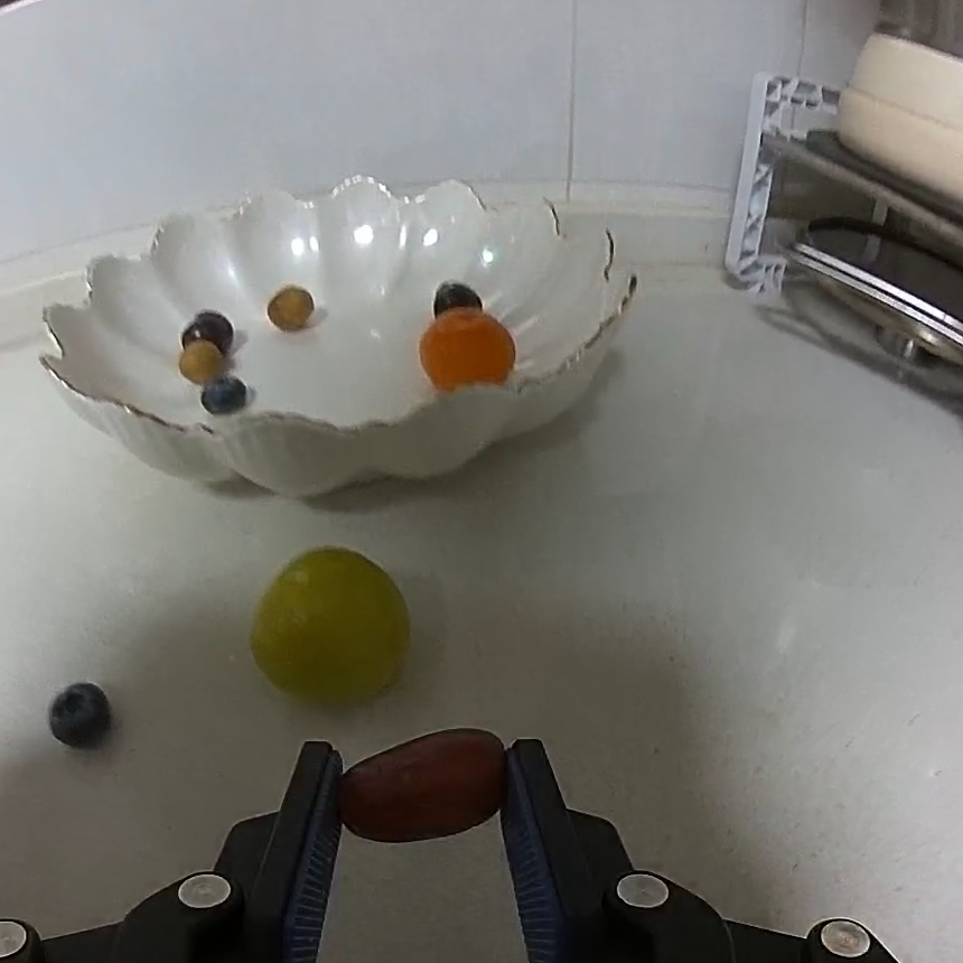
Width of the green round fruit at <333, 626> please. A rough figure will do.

approx. 46 mm

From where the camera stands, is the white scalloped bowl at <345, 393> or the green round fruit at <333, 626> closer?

the green round fruit

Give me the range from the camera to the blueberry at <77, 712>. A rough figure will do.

approx. 205 mm

